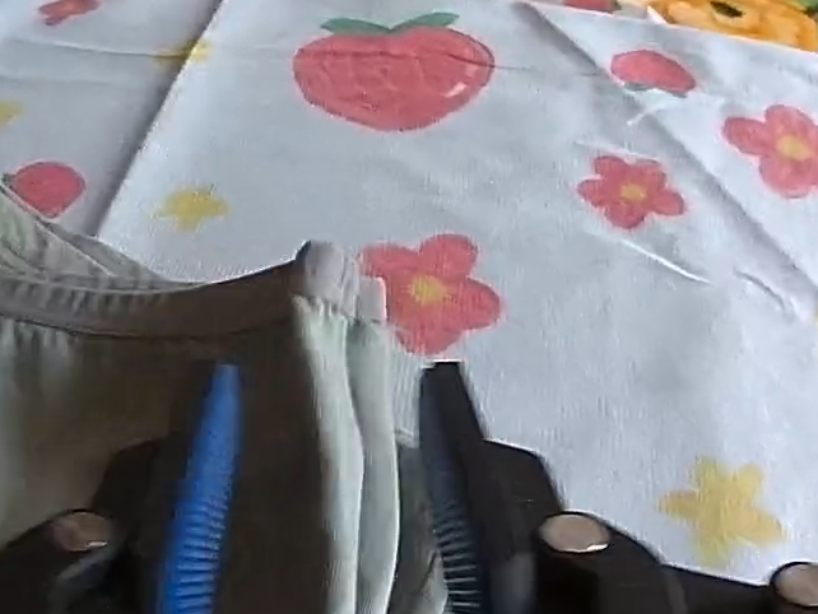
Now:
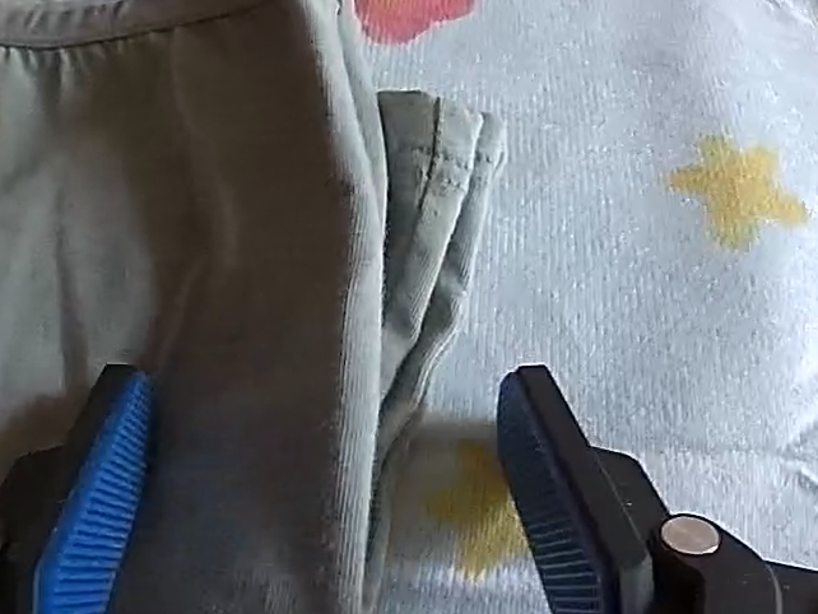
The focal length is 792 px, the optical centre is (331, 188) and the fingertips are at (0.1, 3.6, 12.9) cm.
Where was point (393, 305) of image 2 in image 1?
out of view
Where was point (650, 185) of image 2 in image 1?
[647, 509]
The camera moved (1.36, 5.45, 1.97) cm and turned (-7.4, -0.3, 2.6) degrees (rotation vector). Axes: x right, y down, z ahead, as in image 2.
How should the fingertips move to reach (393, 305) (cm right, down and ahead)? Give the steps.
In image 1: out of view, so can't triangulate
Depth by eye ≈ 13.8 cm
Right of the camera = (x - centre x) × depth / focal length = (393 - 331) × 13.8 / 792 = 1.1 cm
Down from the camera = (y - centre y) × depth / focal length = (305 - 188) × 13.8 / 792 = 2.0 cm
Offset = (right, down, depth) - fingertips = (1.1, 2.0, 13.8) - (0.1, 3.6, 12.9) = (1.0, -1.6, 0.9) cm
If I closed now, would that point be between the fingertips? maybe
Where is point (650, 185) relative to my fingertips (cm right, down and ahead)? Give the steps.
In image 1: (647, 509)
Lens distortion: too large to triangulate
Depth by eye ≈ 16.2 cm
Right of the camera ≈ 6.9 cm
Down from the camera ≈ -0.1 cm
Offset = (right, down, depth) - fingertips = (6.9, -0.1, 16.2) - (0.1, 3.6, 12.9) = (6.8, -3.7, 3.3) cm
If I closed now, would that point be between the fingertips? no
